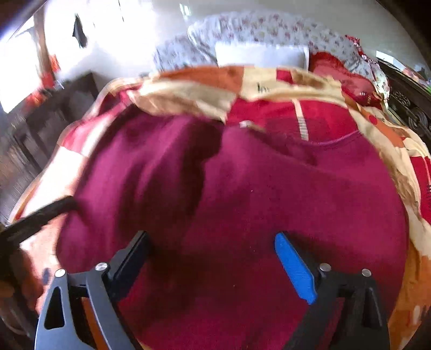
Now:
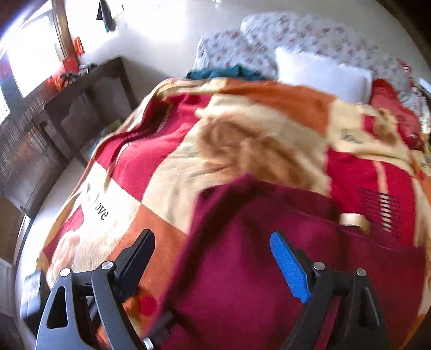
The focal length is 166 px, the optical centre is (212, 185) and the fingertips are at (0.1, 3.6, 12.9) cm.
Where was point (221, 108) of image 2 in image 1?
[149, 88]
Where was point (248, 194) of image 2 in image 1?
[132, 114]
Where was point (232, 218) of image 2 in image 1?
[119, 130]
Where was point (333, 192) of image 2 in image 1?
[230, 120]
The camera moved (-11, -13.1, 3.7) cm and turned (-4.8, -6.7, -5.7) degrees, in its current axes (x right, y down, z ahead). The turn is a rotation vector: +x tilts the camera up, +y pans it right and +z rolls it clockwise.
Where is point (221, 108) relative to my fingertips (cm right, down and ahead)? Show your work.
Same point in image 1: (149, 88)
Lens distortion: too large to triangulate
Estimated depth ≈ 28.8 cm
Right of the camera ≈ 1.7 cm
Down from the camera ≈ -14.6 cm
From the fingertips = (right, down, depth) − fingertips = (1.7, -14.6, 28.8) − (0.1, 3.6, 12.9) = (1.6, -18.2, 15.9) cm
Between the fingers? no
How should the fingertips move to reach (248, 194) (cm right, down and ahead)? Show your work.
Same point in image 1: (132, 114)
Lens distortion: too large to triangulate
Estimated depth ≈ 15.9 cm
Right of the camera = (x − centre x) × depth ÷ focal length = (248 − 212) × 15.9 ÷ 166 = 3.4 cm
Down from the camera = (y − centre y) × depth ÷ focal length = (194 − 185) × 15.9 ÷ 166 = 0.9 cm
From the fingertips = (right, down, depth) − fingertips = (3.4, 0.9, 15.9) − (0.1, 3.6, 12.9) = (3.3, -2.7, 3.0) cm
Between the fingers? no
